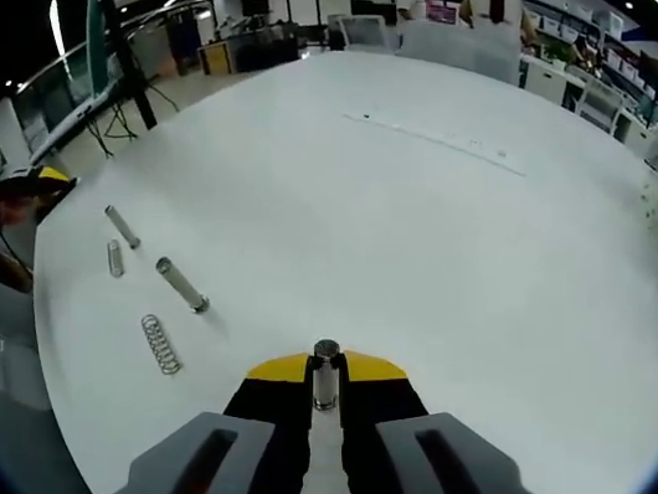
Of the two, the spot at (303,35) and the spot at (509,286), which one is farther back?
the spot at (303,35)
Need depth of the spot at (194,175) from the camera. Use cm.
32.1 cm
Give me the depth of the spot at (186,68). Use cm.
414.3 cm
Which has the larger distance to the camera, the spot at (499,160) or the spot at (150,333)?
the spot at (499,160)
